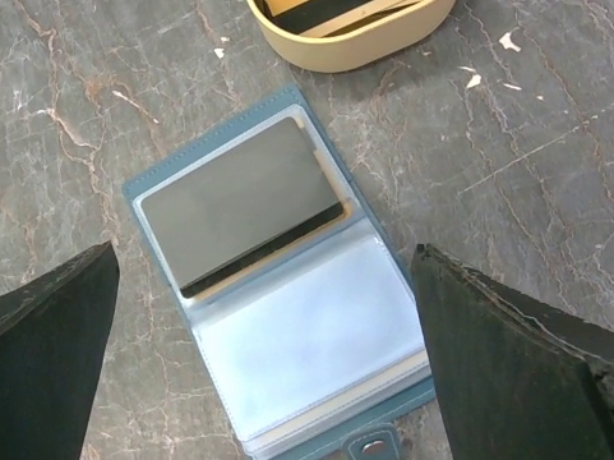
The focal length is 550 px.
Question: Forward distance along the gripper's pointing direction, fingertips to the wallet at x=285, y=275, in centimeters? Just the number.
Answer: 4.8

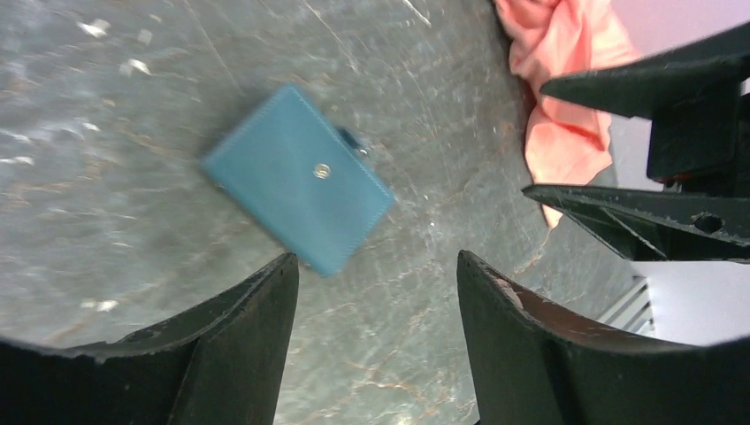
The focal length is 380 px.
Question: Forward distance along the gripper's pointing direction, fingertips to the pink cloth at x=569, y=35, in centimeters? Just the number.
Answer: 27.6

